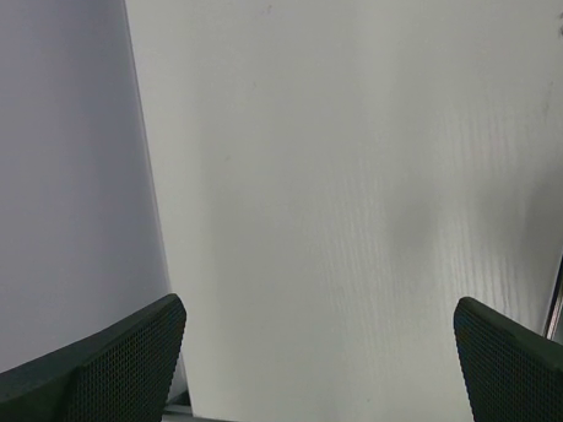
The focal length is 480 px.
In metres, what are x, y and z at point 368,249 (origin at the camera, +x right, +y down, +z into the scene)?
(0.055, 0.025, 0.300)

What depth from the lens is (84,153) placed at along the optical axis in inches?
15.35

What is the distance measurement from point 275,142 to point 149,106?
0.370 feet

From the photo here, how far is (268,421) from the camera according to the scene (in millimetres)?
354

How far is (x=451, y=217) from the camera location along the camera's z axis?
27.2 cm

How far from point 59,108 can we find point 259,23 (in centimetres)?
16.8

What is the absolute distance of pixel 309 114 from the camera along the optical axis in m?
0.309

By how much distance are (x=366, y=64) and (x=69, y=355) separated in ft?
0.793

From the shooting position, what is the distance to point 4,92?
342 mm

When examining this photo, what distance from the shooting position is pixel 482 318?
0.118 metres

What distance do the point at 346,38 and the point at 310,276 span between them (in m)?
0.153

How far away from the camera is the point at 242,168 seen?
13.37 inches

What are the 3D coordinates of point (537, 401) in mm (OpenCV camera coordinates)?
(49, 37, 86)

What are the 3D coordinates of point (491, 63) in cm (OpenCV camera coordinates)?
(11.3, -8.0, 25.3)

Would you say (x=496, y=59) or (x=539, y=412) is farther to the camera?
(x=496, y=59)

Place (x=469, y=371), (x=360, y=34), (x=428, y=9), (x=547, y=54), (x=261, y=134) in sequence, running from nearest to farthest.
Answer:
(x=469, y=371) → (x=547, y=54) → (x=428, y=9) → (x=360, y=34) → (x=261, y=134)

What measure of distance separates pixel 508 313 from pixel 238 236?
186 millimetres

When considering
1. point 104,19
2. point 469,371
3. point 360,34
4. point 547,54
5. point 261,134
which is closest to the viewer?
point 469,371

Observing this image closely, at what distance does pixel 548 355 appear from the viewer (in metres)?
0.089

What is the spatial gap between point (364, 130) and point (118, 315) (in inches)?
10.10

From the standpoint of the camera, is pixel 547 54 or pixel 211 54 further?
pixel 211 54

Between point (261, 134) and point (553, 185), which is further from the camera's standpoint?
point (261, 134)

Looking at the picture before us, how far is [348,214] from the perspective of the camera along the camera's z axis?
30.3 centimetres
